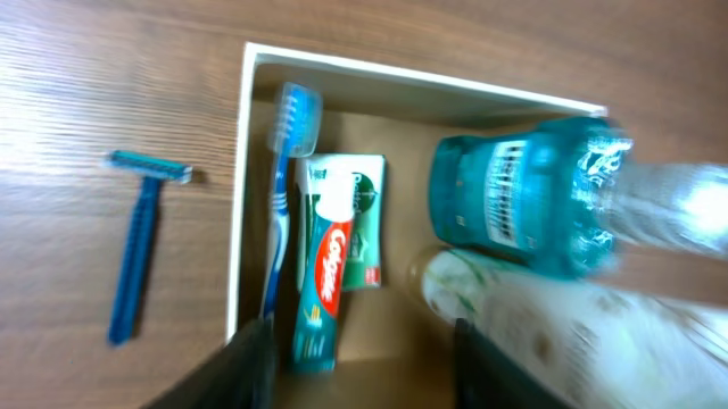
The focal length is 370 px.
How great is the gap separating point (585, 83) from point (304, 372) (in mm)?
331

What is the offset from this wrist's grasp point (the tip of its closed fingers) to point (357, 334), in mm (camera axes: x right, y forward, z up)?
(-6, 178, -62)

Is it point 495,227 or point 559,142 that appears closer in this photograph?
point 559,142

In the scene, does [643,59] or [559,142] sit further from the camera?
[643,59]

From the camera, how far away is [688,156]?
1.236 feet

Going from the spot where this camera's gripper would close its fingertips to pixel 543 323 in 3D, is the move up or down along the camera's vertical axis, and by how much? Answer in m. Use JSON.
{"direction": "down", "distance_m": 0.018}

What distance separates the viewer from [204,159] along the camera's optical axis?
232 mm

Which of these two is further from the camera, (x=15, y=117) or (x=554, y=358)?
(x=15, y=117)

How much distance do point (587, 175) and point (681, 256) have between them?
0.336 m

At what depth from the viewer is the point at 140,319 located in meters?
0.226

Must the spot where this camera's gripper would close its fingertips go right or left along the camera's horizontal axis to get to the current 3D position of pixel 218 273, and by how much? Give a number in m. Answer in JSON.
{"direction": "left", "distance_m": 0.095}

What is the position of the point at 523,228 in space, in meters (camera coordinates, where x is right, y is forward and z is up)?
(0.079, 0.185, -0.012)

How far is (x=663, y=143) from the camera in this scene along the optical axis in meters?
0.363

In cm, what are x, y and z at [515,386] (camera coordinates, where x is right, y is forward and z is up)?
(2.5, 6.1, -3.0)

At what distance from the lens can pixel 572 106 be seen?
19.8cm

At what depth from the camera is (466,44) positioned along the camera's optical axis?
285mm

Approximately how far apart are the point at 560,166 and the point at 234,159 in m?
0.187

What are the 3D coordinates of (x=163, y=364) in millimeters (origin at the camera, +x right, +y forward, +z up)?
(-129, 233, -101)

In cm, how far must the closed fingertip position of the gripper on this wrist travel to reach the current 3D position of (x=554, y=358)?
10.2

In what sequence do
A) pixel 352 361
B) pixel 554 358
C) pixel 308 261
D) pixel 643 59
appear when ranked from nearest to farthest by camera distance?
pixel 554 358
pixel 308 261
pixel 352 361
pixel 643 59

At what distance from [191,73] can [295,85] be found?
0.085m

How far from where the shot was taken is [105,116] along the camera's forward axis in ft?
0.698

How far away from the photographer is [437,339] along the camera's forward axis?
29.5 centimetres

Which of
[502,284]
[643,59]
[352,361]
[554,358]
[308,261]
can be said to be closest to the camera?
[554,358]

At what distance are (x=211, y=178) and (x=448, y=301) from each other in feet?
0.549

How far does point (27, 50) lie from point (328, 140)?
17.2 centimetres

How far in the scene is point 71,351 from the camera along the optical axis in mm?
216
